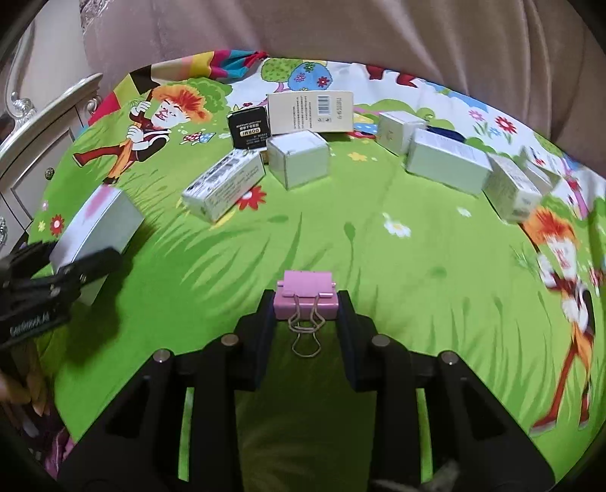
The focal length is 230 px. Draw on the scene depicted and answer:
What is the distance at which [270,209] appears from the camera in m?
0.187

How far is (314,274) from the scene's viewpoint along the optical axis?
0.122 m

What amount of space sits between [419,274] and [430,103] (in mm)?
339

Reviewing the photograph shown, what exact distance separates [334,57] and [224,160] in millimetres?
369

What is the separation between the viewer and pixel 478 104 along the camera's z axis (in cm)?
28.1

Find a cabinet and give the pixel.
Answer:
(42,129)

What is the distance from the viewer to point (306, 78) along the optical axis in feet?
1.351

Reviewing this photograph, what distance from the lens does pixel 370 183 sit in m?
0.203

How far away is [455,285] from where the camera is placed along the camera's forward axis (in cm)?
13.0

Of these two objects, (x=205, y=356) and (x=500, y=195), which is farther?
(x=500, y=195)

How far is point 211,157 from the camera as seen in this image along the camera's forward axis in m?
0.255

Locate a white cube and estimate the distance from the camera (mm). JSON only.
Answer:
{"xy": [299, 159], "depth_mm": 187}

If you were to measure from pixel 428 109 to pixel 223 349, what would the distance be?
423mm

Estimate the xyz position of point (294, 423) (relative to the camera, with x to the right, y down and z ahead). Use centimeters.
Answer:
(-0.6, 9.1, 8.7)

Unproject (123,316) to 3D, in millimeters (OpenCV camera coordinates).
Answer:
(-132, 58, 123)

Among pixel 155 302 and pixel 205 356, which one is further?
pixel 155 302

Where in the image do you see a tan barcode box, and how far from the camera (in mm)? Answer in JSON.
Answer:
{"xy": [311, 114], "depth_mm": 241}

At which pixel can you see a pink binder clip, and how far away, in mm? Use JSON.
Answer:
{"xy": [306, 299], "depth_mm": 109}

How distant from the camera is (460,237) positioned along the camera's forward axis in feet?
0.513

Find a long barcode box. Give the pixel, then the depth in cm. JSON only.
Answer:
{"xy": [224, 184], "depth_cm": 17.4}

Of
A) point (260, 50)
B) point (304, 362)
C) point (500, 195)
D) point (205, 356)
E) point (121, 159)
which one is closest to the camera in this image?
point (205, 356)

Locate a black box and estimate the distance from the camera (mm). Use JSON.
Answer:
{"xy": [248, 127], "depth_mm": 193}

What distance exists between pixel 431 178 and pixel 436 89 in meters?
0.258
